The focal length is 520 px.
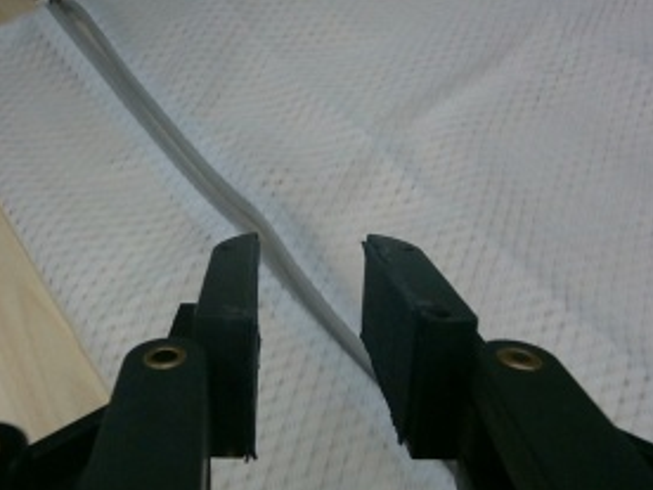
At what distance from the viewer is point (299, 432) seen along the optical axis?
0.19 m

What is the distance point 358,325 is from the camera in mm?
210

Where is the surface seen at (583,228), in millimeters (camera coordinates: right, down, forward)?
(114, -7, 244)

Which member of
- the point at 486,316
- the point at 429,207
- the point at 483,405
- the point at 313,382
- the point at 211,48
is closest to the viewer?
the point at 483,405

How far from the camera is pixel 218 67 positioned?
27.7cm

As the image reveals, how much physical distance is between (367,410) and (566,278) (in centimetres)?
10.5

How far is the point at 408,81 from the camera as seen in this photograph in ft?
0.92

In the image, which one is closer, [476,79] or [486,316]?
[486,316]

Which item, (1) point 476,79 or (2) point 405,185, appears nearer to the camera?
(2) point 405,185

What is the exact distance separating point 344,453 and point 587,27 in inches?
11.04

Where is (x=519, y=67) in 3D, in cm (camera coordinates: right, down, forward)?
(10.5, -9.8, 29.5)

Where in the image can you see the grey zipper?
[171, 138]

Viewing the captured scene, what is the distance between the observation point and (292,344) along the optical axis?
203 millimetres

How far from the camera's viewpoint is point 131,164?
0.24 metres

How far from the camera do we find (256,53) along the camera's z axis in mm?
285

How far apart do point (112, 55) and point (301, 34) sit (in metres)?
0.11

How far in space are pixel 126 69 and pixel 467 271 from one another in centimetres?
20.5

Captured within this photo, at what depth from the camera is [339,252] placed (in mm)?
226
